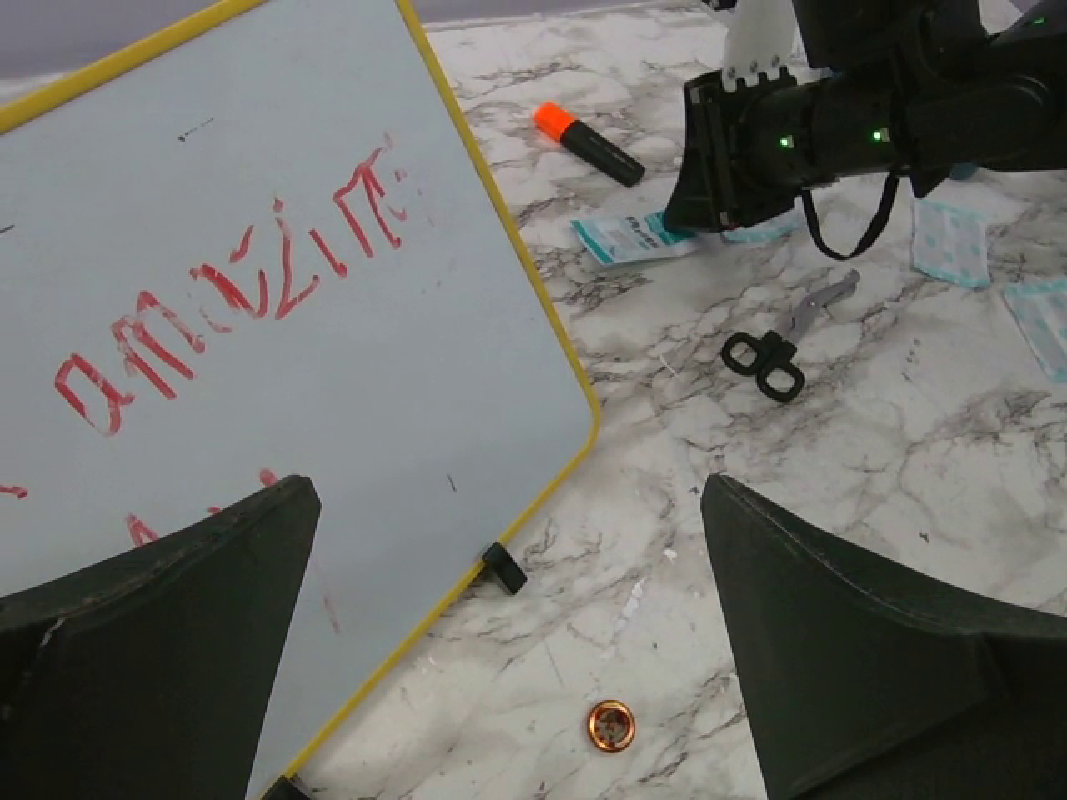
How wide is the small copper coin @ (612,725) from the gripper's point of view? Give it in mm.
26 mm
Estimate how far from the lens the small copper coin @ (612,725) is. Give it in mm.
350 mm
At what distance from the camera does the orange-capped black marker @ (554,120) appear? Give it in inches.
21.7 in
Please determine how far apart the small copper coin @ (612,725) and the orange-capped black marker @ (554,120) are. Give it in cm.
46.1 cm
